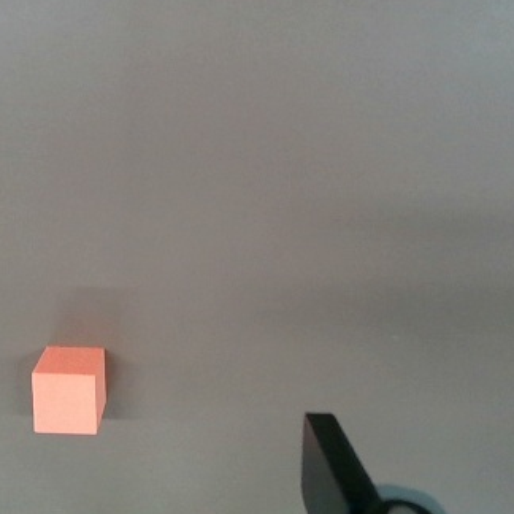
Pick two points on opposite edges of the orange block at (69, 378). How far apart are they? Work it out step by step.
True span ≈ 8.1 cm
Edges: (69, 348), (69, 433)
Apparent span = 433 - 348 = 85 px
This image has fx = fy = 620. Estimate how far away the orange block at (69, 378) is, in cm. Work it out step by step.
Distance = focal length × true span / apparent span = 620 × 8.1 / 85 = 59.1 cm
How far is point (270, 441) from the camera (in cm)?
64.5
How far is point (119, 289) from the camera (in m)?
0.613
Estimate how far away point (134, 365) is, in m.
0.631
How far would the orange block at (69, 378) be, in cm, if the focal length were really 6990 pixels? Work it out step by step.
Distance = focal length × true span / apparent span = 6990 × 8.1 / 85 = 666.1 cm
